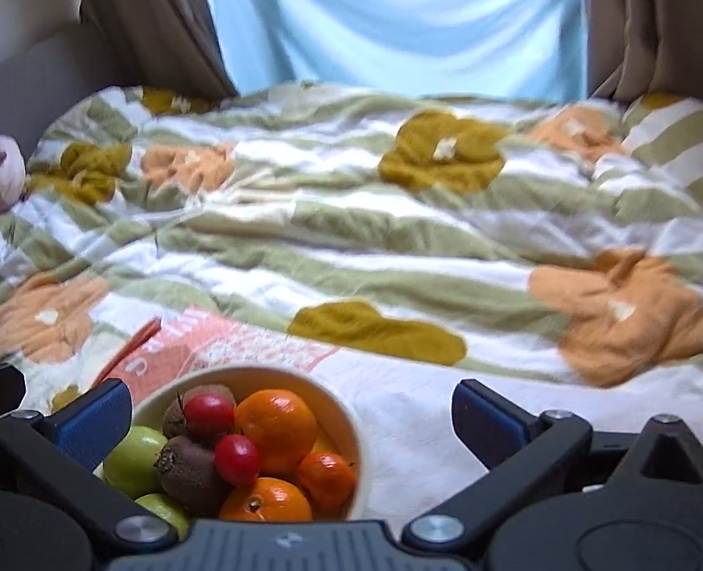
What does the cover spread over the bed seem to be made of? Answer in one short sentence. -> It seems to be made of soft woven fabric.
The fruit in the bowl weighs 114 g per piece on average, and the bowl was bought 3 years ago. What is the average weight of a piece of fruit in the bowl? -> 114 g per piece
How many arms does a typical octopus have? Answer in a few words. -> Eight arms
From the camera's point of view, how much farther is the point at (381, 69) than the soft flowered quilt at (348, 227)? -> The gap is 583 mm.
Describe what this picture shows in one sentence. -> A gripper is held over a round bowl of mixed fruit, with a striped, flowered bed cover and a curtained window behind it.
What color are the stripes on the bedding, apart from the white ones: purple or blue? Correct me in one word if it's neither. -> Green
